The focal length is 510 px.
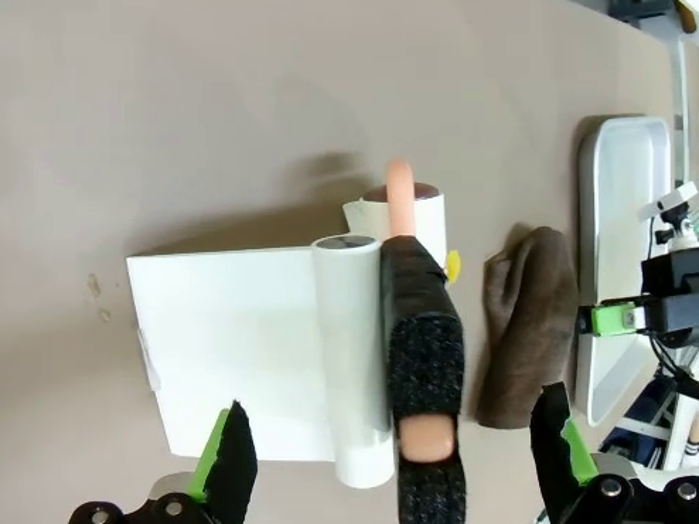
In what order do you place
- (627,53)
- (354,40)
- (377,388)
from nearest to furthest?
(377,388), (354,40), (627,53)

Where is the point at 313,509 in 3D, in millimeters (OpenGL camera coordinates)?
(-24, -162, -312)

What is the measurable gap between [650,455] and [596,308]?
225.7 centimetres

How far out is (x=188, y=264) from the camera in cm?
21.0

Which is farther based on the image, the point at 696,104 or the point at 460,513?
the point at 696,104

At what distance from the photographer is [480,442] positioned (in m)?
0.43

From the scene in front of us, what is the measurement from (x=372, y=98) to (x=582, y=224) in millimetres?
310

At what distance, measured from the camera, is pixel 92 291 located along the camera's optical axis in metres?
0.21

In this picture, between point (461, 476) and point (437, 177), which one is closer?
point (461, 476)

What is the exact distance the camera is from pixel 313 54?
0.26 meters

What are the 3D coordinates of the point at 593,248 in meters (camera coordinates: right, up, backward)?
(0.249, 0.012, -0.487)

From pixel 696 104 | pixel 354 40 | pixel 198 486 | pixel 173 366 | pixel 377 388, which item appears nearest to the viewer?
pixel 198 486

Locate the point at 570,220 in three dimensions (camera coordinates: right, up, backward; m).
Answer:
(0.225, 0.041, -0.491)

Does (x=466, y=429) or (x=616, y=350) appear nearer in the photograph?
(x=466, y=429)

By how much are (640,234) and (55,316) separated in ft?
2.33

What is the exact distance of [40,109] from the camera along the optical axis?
17.8cm

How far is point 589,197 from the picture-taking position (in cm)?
47.9

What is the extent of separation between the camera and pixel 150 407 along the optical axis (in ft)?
0.76

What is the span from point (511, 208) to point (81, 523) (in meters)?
0.39

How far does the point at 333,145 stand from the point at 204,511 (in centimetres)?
22.4

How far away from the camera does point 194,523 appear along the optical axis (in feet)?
0.28

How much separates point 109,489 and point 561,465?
0.706ft

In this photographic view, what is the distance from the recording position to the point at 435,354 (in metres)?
0.14
